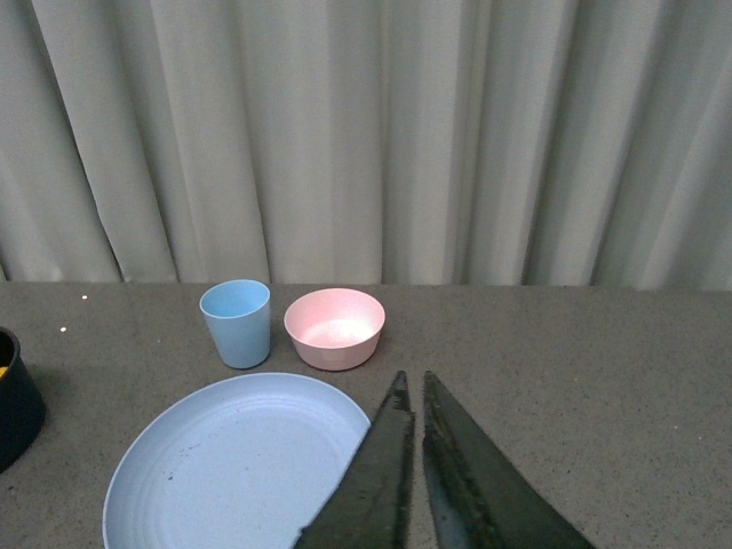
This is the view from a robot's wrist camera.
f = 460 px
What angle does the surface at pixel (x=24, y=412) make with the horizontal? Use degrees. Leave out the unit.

86

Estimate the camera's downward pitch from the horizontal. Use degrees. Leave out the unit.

30

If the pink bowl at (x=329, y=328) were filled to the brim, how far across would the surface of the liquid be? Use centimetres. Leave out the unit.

12.0

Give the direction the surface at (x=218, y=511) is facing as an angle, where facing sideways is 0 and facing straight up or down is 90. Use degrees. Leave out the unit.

88

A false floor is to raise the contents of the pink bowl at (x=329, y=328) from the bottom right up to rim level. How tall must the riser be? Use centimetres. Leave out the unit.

4.3

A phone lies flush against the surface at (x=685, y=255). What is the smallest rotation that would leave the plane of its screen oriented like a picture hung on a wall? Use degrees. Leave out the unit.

3

